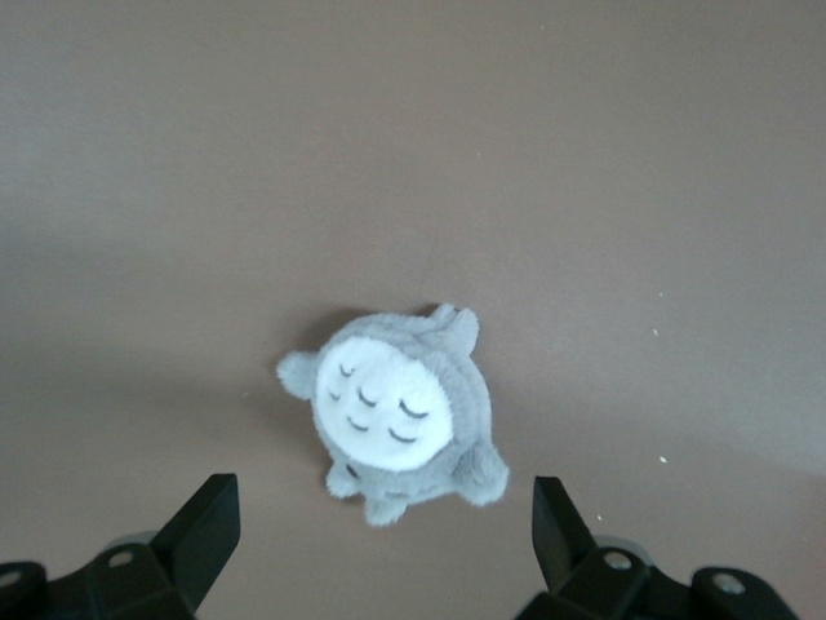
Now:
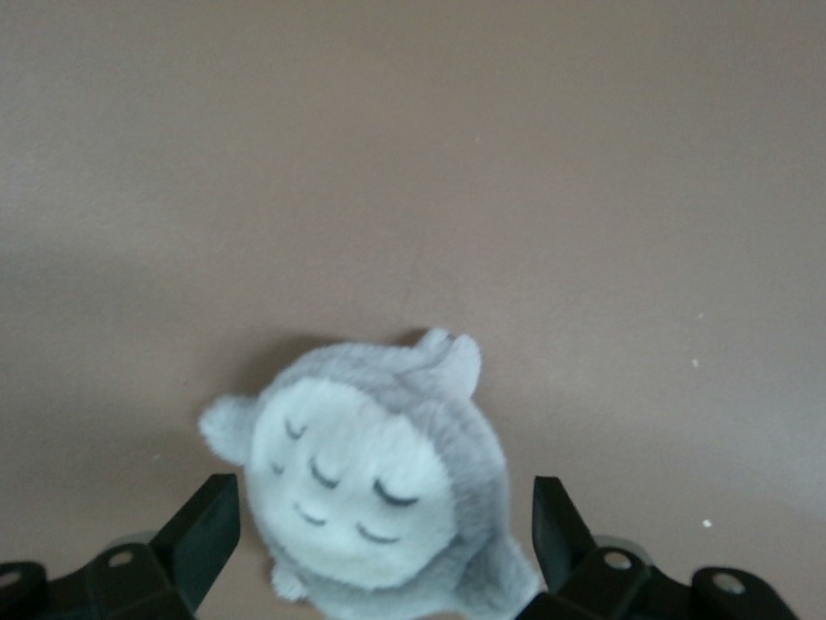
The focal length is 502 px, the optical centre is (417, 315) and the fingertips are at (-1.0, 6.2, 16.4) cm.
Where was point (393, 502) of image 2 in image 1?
[412, 415]
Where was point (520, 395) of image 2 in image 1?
[510, 356]
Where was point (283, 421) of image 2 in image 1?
[338, 365]
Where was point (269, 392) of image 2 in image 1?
[327, 346]
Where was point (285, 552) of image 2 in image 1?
[341, 450]
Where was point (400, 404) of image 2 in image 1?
[417, 353]
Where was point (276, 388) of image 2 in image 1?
[332, 344]
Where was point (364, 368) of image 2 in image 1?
[393, 330]
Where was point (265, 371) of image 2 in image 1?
[321, 333]
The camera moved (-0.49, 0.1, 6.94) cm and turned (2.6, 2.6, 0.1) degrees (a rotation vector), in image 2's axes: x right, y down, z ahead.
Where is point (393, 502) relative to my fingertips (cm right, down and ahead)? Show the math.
In image 1: (412, 415)
Lens distortion: small
Corrected for the turn = (412, 415) rotated by (-2.6, -2.6, -0.1) degrees = (389, 439)
Parallax in y = 439 − 502 = -63 px
Pixels from centre = 439 − 315 = 124 px
Depth = (focal length × move down − pixels from centre × move ahead) / parallax = (502 × 0.1 − 124 × 6.94) / (-63) = (50.2 − 860.56) / (-63) = -810.36 / (-63) = 12.9 cm
Right of the camera = (x − centre x) × depth / focal length = (393 − 417) × 12.9 / 502 = -0.6 cm
Down from the camera = (y − centre y) × depth / focal length = (502 − 315) × 12.9 / 502 = 4.8 cm
Offset = (right, down, depth) − fingertips = (-0.6, 4.8, 12.9) − (-1.0, 6.2, 16.4) = (0.4, -1.4, -3.5) cm
Between the fingers? maybe
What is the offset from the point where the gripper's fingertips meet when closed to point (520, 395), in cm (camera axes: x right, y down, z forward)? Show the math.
In image 1: (510, 356)
Lens distortion: small
Corrected for the turn = (510, 356) rotated by (-2.6, -2.6, -0.1) degrees = (487, 379)
Parallax in x = 487 − 520 = -33 px
Pixels from centre = 487 − 417 = 70 px
Depth = (focal length × move right − pixels from centre × move ahead) / parallax = (502 × (-0.49) − 70 × 6.94) / (-33) = (-245.98 − 485.8) / (-33) = -731.78 / (-33) = 22.2 cm
Right of the camera = (x − centre x) × depth / focal length = (520 − 417) × 22.2 / 502 = 4.6 cm
Down from the camera = (y − centre y) × depth / focal length = (395 − 315) × 22.2 / 502 = 3.5 cm
Offset = (right, down, depth) − fingertips = (4.6, 3.5, 22.2) − (-1.0, 6.2, 16.4) = (5.6, -2.7, 5.8) cm
Between the fingers? no
